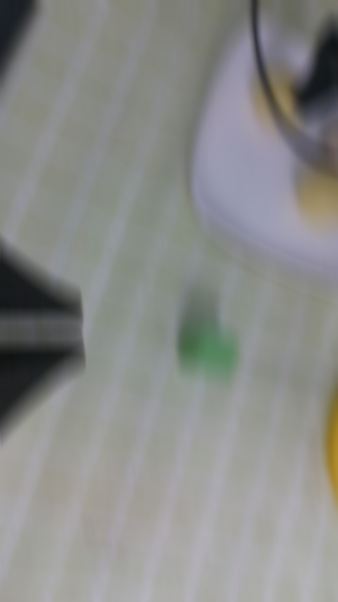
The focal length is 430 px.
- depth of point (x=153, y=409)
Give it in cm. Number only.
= 38.2
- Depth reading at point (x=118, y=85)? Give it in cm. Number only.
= 40.4
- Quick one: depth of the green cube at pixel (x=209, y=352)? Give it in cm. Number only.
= 36.8
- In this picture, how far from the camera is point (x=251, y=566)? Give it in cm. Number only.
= 40.0
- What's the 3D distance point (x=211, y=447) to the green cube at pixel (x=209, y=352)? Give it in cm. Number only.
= 9.7
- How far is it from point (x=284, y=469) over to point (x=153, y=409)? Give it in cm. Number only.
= 15.1
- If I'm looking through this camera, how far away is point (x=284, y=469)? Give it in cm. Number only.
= 42.2
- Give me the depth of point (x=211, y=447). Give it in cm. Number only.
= 39.9
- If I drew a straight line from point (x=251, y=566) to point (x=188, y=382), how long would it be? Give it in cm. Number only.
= 18.2
